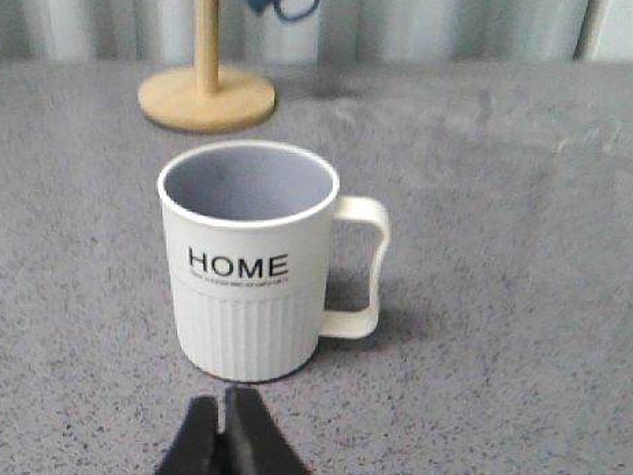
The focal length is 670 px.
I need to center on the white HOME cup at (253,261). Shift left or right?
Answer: Right
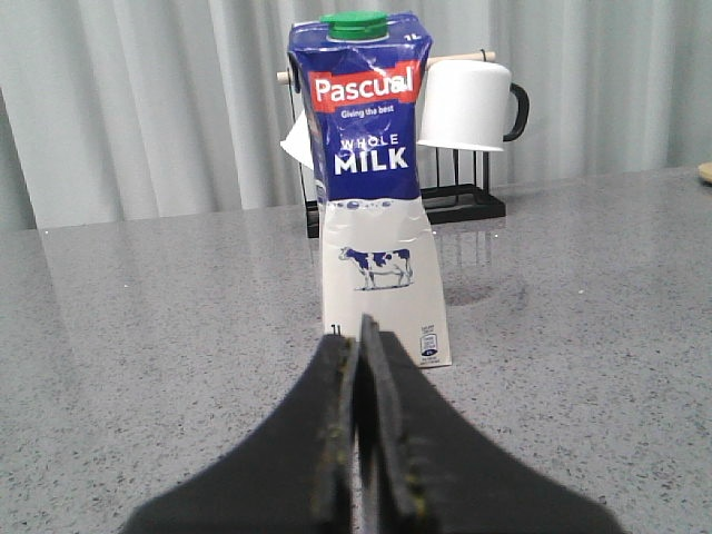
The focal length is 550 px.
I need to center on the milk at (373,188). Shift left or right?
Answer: Right
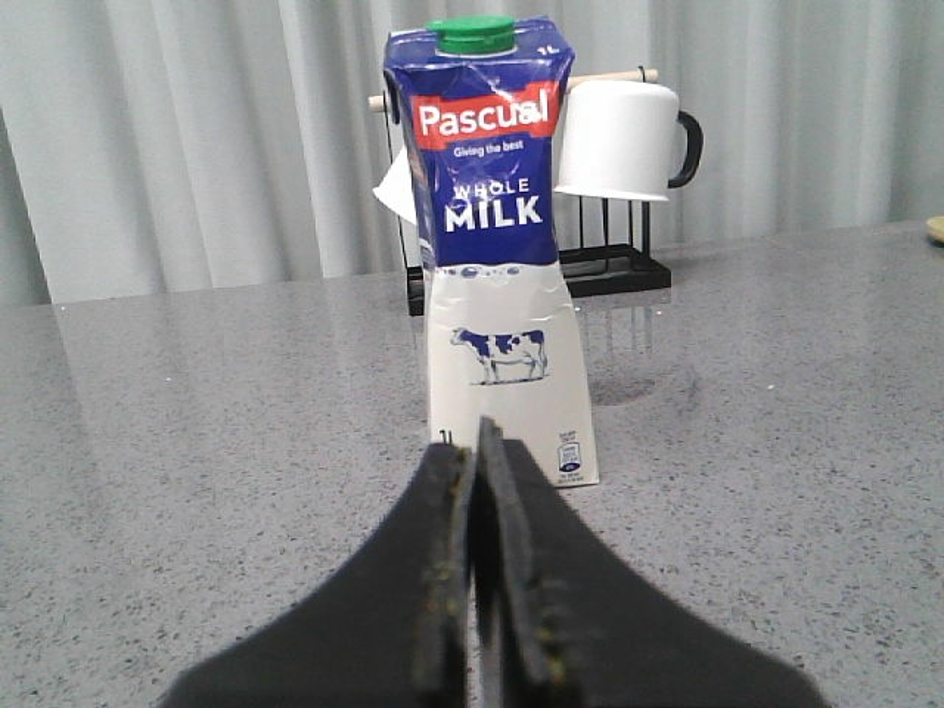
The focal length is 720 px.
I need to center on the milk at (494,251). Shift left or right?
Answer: Right
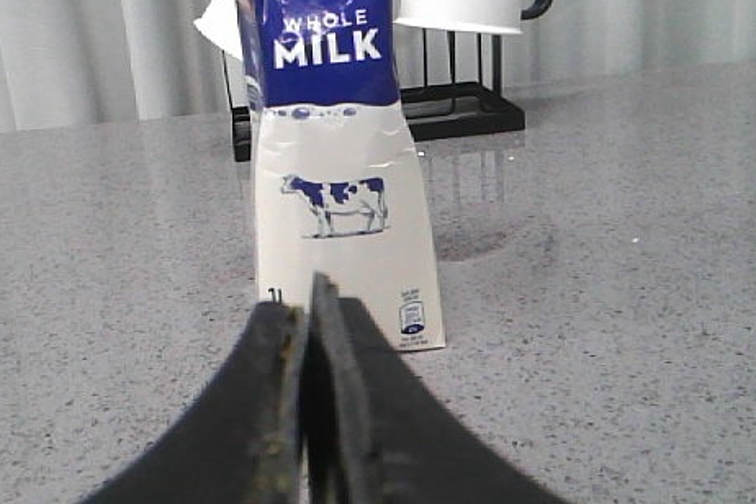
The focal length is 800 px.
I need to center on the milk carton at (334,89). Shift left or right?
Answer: Right
